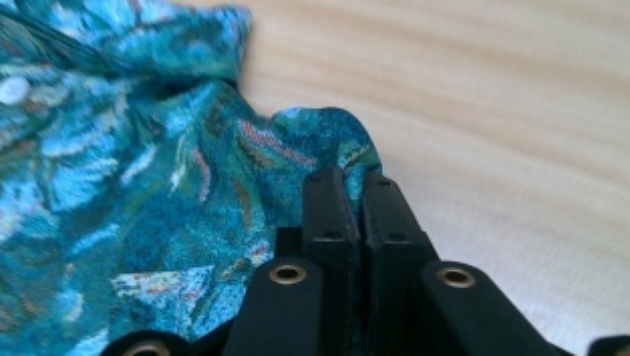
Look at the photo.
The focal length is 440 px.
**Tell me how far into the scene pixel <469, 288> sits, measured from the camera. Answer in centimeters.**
About 6.6 cm from the camera.

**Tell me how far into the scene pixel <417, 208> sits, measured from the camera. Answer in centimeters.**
About 14.5 cm from the camera.

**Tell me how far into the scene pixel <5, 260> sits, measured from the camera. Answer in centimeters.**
About 14.0 cm from the camera.

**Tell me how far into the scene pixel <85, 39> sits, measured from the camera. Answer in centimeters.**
About 18.5 cm from the camera.

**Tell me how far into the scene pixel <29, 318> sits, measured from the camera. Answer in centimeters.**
About 13.1 cm from the camera.

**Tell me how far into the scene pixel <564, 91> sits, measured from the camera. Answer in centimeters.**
About 16.5 cm from the camera.

